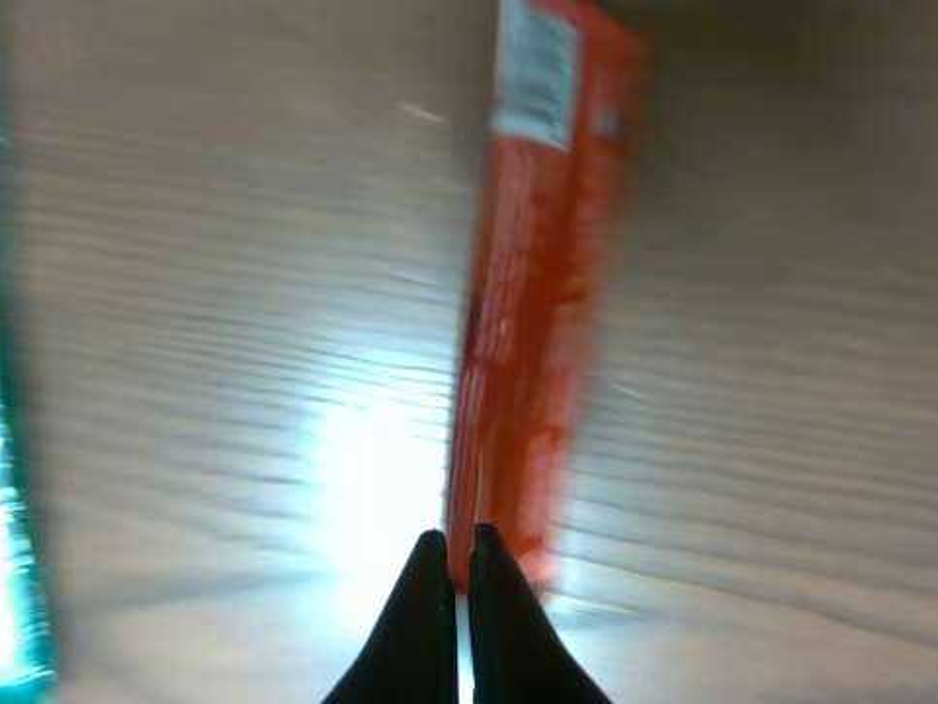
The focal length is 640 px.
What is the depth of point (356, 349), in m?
0.167
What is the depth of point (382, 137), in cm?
15.2
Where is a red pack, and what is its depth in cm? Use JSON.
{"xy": [565, 51], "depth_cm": 14.1}
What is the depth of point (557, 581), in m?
0.176
